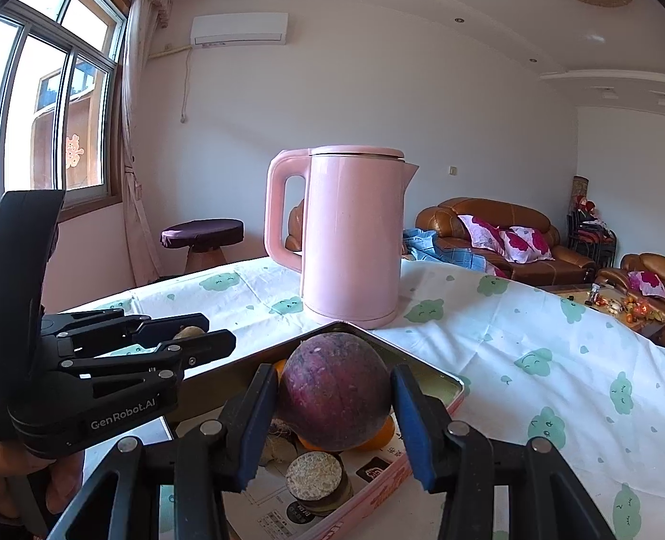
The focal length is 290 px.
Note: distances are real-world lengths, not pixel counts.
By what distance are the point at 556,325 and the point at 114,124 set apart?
2496mm

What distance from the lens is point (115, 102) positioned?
1.42m

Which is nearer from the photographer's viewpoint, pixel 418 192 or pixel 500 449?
pixel 500 449

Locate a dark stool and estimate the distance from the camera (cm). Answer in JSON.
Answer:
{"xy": [203, 235], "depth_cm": 180.1}

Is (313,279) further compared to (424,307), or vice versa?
(424,307)

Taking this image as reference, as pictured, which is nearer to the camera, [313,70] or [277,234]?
[277,234]

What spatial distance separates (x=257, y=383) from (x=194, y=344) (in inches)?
2.87

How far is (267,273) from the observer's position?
48.8 cm

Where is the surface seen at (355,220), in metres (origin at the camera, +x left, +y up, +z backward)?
(-0.027, 0.058, -0.339)

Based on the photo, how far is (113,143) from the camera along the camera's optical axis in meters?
1.53

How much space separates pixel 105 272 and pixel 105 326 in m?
1.97

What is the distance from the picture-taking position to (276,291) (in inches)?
18.06

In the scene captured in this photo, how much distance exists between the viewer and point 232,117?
6.730ft

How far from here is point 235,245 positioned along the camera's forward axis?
92.90 inches

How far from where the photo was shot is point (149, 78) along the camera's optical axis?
1.71 metres

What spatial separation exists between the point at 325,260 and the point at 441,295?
18.5cm

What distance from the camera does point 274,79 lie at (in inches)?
80.06

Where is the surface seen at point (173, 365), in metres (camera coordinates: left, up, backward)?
(0.081, -0.047, -0.126)

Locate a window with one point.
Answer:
(38, 111)
